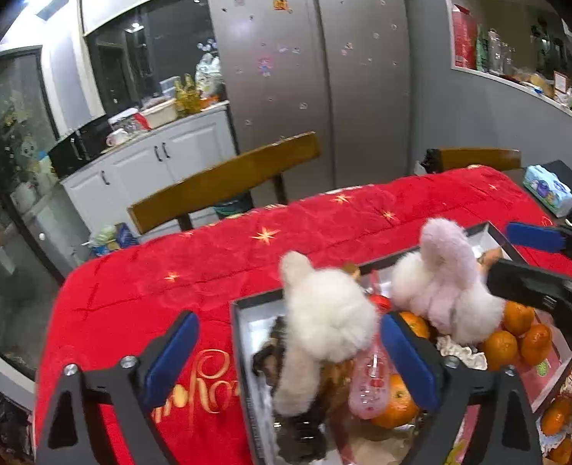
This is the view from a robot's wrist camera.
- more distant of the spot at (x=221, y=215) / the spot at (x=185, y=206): The spot at (x=221, y=215)
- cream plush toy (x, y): (x=323, y=328)
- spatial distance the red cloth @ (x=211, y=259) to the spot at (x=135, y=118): 157.3 centimeters
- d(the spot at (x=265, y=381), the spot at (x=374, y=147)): 119.0 centimeters
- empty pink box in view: No
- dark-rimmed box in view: Yes
